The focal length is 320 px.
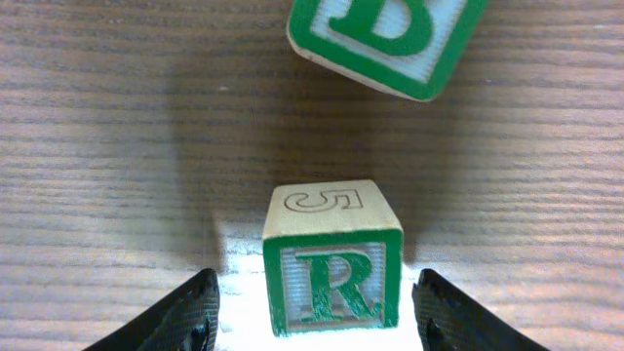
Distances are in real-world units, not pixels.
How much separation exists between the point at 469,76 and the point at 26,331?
6.47 inches

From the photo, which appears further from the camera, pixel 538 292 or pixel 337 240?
pixel 538 292

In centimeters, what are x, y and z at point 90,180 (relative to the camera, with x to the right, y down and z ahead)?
(-6.6, 0.1, 9.2)

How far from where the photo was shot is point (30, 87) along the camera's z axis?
8.3 centimetres

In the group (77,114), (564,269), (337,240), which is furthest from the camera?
(564,269)

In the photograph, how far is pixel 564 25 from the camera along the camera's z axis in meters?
0.082

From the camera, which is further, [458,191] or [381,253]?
[458,191]

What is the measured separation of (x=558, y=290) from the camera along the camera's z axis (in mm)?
110

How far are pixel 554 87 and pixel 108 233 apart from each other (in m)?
0.138

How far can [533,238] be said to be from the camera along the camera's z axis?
10.3 centimetres

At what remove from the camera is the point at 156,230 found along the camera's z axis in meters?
0.098

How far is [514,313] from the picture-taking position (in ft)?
0.369

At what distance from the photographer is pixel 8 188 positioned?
9.2cm

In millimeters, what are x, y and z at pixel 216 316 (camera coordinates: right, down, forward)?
(-30, 44, 98)

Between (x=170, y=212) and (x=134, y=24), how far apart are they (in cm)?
5.2

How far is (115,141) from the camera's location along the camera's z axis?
0.089 metres

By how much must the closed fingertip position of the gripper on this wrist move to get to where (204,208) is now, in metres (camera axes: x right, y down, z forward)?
(-0.032, -0.024, 0.001)

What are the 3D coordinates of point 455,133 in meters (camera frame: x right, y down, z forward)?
(0.041, -0.012, 0.091)

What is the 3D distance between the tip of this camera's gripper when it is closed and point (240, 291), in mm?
26

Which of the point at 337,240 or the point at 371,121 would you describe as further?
the point at 371,121

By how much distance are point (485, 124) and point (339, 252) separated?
0.058 m

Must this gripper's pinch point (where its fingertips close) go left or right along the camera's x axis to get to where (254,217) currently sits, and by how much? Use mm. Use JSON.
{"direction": "left", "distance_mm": 17}

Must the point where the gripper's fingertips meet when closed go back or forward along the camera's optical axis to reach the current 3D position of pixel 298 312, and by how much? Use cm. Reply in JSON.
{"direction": "back", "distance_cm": 2.5}

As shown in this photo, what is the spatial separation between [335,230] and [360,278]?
12 millimetres

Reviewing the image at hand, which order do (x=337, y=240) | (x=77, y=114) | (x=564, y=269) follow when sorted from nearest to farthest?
(x=337, y=240)
(x=77, y=114)
(x=564, y=269)

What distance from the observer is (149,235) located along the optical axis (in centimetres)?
9.8

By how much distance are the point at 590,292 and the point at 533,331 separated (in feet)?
0.077
